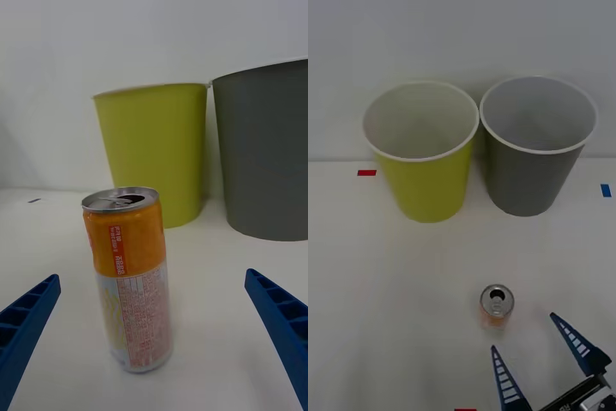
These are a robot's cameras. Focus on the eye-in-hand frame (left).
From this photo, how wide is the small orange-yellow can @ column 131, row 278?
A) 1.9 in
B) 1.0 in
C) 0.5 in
A) 1.9 in
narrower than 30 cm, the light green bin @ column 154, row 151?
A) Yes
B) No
A) Yes
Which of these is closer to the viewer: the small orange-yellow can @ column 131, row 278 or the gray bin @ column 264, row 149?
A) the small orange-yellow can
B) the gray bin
A) the small orange-yellow can
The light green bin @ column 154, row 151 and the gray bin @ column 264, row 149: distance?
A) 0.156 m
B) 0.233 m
A) 0.156 m
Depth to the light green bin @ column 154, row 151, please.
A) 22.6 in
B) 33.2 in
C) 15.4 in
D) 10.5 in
C) 15.4 in
